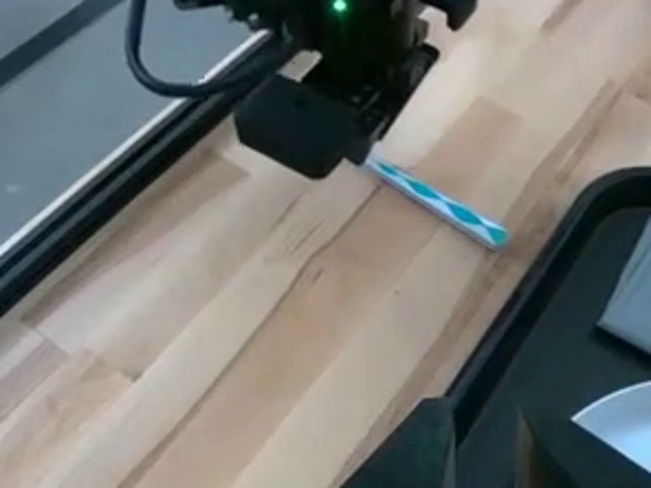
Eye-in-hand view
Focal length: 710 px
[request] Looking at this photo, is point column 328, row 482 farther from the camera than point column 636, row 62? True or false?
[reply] False
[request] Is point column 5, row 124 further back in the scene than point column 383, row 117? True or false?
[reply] True
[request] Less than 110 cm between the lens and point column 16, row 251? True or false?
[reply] True
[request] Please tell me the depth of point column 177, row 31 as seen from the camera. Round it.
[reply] It's 208 cm away.
